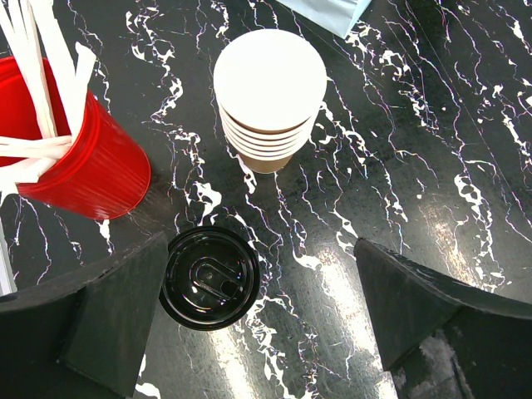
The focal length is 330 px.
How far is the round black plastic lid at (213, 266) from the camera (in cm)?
27.9
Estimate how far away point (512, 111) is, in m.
0.423
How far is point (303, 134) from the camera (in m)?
0.279
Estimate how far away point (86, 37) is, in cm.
42.9
